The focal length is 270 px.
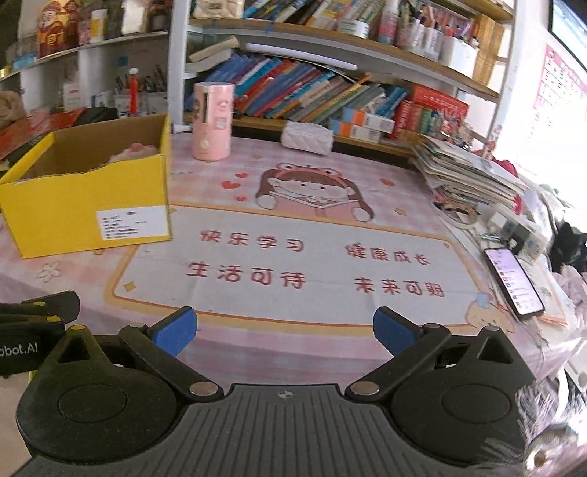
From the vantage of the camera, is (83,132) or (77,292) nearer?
(77,292)

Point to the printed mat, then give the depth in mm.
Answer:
(294,264), 332 mm

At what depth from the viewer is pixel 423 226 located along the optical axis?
18.06 inches

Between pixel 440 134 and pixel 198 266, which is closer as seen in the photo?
pixel 198 266

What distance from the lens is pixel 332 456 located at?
37mm

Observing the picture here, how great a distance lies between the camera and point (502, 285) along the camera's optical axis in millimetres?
341

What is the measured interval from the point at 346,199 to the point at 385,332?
0.401 m

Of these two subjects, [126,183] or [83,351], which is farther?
[126,183]

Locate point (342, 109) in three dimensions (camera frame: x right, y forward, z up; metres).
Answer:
(0.164, 0.693, 0.377)

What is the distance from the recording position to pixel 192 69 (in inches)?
23.98

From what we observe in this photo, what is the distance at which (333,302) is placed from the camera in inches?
11.52

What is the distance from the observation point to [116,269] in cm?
27.8

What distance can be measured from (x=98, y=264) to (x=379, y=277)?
1.155 feet

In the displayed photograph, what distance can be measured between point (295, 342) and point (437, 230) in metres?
0.365

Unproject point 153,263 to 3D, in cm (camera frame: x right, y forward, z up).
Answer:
(-15.4, 29.5, -2.3)

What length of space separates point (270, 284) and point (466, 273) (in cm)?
31.3

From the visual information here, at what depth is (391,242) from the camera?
40.1 cm

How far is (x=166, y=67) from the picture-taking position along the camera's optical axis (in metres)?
0.780
